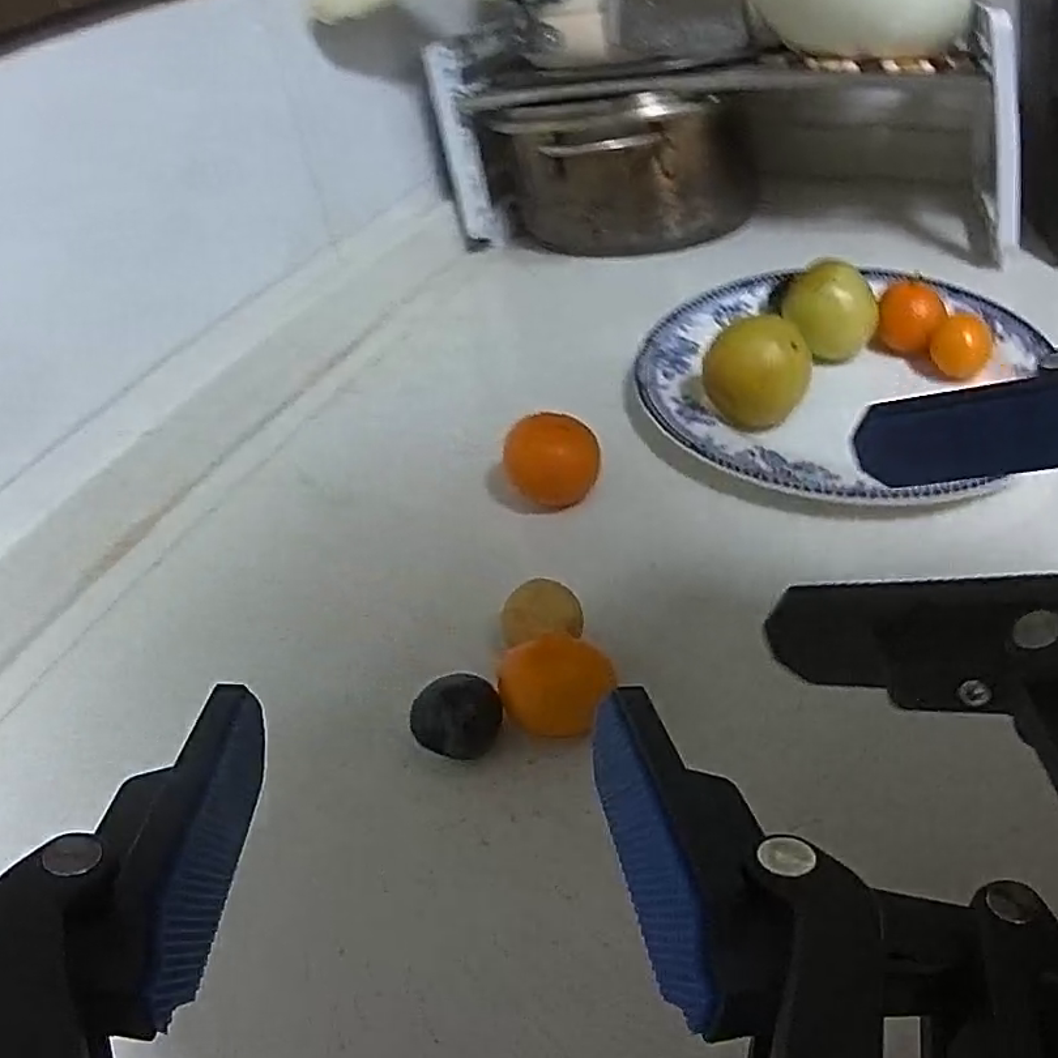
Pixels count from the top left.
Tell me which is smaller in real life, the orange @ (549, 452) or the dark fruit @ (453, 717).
the dark fruit

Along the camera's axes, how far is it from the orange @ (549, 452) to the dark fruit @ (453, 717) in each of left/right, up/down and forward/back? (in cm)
3.9 cm to the left, 8.1 cm down, 8.2 cm back

